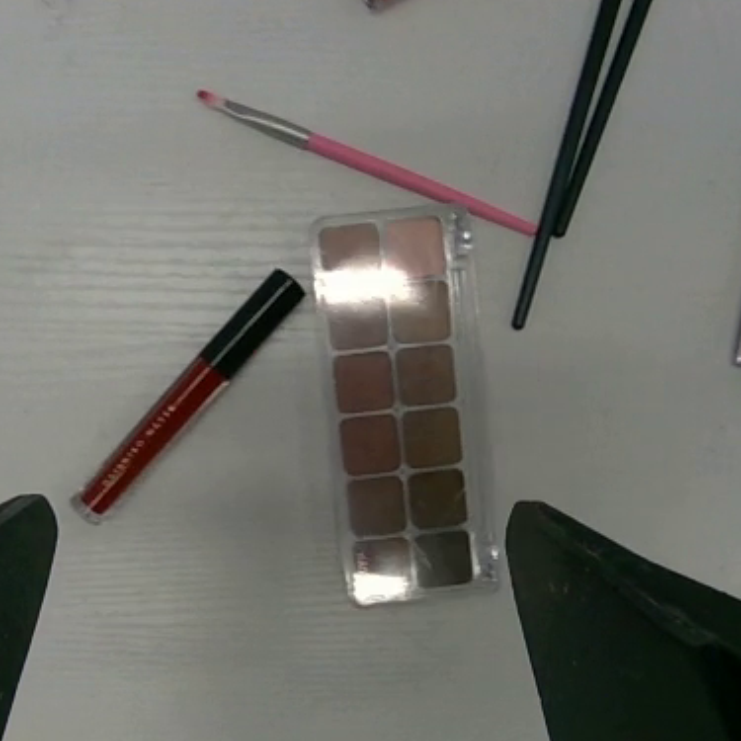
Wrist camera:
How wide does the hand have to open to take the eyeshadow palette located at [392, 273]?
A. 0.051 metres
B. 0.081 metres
A
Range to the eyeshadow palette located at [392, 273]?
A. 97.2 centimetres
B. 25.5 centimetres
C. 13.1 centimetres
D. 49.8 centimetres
B
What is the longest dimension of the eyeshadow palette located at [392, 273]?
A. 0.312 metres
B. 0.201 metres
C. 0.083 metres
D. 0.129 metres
D
